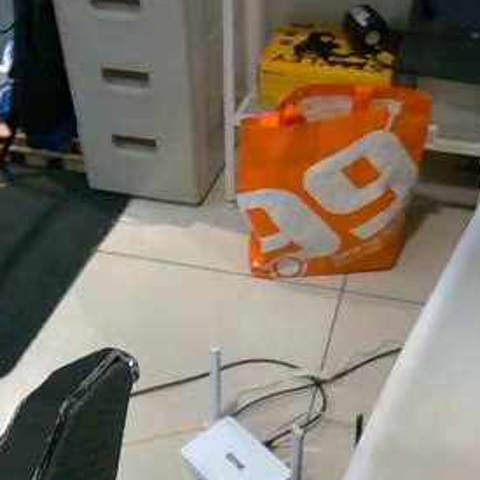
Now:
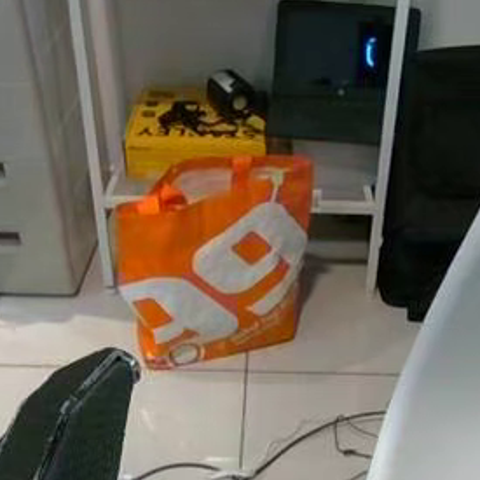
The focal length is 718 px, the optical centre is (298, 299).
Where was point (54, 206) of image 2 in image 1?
[190, 118]
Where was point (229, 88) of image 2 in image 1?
[364, 22]
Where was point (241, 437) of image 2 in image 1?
[326, 346]
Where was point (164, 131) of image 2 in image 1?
[297, 59]
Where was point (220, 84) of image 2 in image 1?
[356, 18]
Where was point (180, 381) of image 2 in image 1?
[280, 290]
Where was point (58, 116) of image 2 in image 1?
[202, 34]
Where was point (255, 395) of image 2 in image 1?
[346, 312]
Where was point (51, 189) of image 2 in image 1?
[188, 101]
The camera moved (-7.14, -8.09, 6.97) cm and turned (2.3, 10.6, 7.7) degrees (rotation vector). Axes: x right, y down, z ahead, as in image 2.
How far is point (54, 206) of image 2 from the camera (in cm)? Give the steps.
Match in image 1: (190, 118)
Lens distortion: small
With the camera's turn undone = (190, 118) rotated by (-2.3, -10.6, -7.7) degrees = (28, 166)
Parallax in y = 166 - 206 = -40 px
Pixels from centre = 166 - 299 = -133 px
Depth = (focal length × move down - pixels from centre × move ahead) / parallax = (718 × (-8.09) - (-133) × 6.97) / (-40) = (-5808.62 - (-927.01)) / (-40) = -4881.61 / (-40) = 122.0 cm
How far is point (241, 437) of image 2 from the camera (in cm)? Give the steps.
Match in image 1: (326, 346)
Lens distortion: small
With the camera's turn undone = (326, 346) rotated by (-2.3, -10.6, -7.7) degrees = (201, 380)
Parallax in y = 380 - 437 = -57 px
Pixels from centre = 380 - 299 = 81 px
Depth = (focal length × move down - pixels from centre × move ahead) / parallax = (718 × (-8.09) - 81 × 6.97) / (-57) = (-5808.62 - 564.57) / (-57) = -6373.19 / (-57) = 111.8 cm
